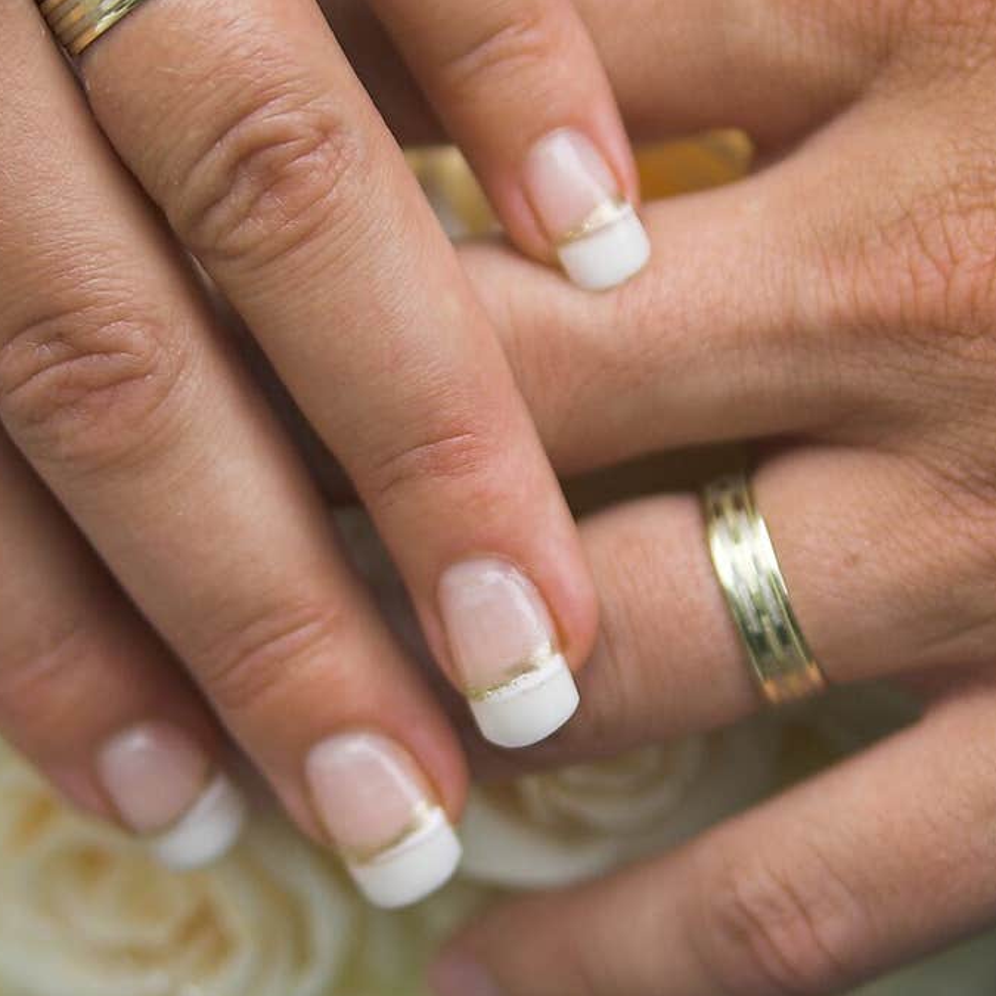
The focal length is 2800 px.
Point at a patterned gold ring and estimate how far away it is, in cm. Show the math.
Position in the image: (757, 592)
Edge pixels: (719, 477), (797, 701)
Size in the image = √((797 − 719)² + (701 − 477)²) = 237 px
Physical size ≈ 2.2 cm
Distance = focal length × physical size ÷ size in the image = 2800 × 2.2 ÷ 237 = 26.0 cm
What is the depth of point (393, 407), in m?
0.241
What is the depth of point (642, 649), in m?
0.256
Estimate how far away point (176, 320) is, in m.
0.241
